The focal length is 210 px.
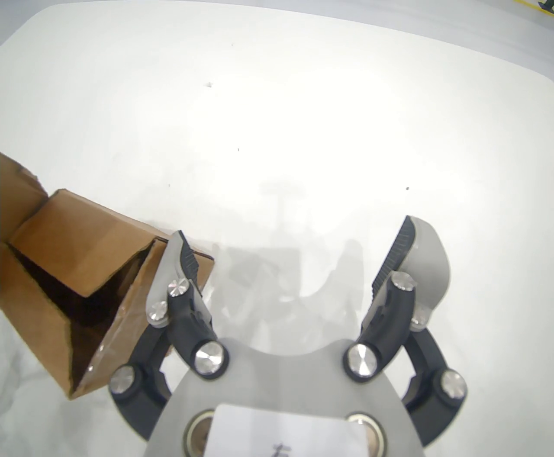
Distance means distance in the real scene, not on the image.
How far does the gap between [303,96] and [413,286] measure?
0.762ft

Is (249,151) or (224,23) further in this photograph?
(224,23)

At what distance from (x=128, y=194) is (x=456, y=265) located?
0.306 meters

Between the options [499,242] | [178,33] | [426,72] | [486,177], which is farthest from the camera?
[178,33]

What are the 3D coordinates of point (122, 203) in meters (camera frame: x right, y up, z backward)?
(-0.156, 0.016, -0.196)

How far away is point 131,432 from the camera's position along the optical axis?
13.5 centimetres

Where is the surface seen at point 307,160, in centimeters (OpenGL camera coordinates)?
(2.6, 5.8, -20.8)

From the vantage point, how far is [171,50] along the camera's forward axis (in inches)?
10.72

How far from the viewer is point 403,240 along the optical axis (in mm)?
90

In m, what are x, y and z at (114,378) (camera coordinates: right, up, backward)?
(-0.056, -0.053, -0.063)

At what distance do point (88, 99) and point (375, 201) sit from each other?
14.42 inches

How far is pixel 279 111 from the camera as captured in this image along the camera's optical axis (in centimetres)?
23.0

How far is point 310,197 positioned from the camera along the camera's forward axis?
0.195 metres

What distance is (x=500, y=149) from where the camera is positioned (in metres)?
0.211

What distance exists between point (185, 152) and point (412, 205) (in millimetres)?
229

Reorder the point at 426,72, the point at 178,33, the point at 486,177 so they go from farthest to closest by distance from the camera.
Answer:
1. the point at 178,33
2. the point at 426,72
3. the point at 486,177

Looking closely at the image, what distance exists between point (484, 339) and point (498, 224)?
102mm

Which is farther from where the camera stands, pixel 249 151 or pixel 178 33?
pixel 178 33

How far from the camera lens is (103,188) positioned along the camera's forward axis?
201mm

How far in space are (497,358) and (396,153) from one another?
0.191 metres

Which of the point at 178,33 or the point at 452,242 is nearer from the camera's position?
the point at 452,242

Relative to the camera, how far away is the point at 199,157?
21.2 centimetres

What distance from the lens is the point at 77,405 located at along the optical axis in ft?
0.459
